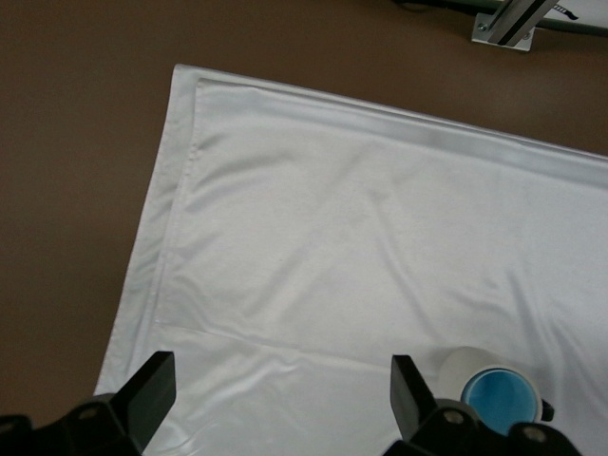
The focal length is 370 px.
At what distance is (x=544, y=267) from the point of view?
49.1 centimetres

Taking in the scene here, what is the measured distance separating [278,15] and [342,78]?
132 millimetres

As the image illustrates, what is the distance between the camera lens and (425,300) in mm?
501

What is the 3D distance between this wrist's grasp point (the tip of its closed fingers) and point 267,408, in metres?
0.393

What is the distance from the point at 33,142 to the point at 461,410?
0.658 m

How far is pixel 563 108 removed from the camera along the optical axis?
49.8cm

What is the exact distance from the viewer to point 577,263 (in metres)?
0.489

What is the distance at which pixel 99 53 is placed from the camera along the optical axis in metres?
0.544

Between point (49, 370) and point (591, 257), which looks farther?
point (49, 370)

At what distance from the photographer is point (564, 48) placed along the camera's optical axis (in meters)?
0.502

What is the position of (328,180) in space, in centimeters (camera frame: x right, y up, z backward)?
(3.0, 7.3, -51.4)

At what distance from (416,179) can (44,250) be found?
1.800 ft

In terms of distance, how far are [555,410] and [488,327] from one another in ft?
0.452

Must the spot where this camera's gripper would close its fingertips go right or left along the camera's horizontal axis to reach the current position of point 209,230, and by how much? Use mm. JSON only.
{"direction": "left", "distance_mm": 128}

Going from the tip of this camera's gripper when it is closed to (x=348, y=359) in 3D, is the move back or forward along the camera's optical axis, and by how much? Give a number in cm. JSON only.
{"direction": "forward", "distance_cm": 34.0}

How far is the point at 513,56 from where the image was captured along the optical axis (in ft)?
1.658

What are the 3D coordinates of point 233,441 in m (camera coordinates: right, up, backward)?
(-0.103, -0.292, -0.511)

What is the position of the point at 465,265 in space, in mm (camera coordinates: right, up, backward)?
(216, -45, -499)

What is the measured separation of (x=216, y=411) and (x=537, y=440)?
50.1 centimetres

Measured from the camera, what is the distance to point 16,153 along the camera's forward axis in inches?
21.50

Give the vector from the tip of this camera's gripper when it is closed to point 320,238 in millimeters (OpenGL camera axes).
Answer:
(29, 53, -348)

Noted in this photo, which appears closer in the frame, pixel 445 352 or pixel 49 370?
pixel 445 352

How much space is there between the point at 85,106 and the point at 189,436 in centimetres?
50.2

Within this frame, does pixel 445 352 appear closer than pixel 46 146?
Yes

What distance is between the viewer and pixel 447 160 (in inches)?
19.85
